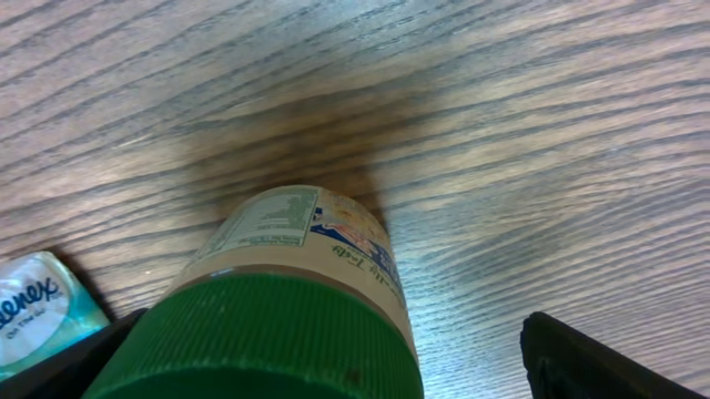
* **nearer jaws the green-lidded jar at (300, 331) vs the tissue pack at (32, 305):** green-lidded jar
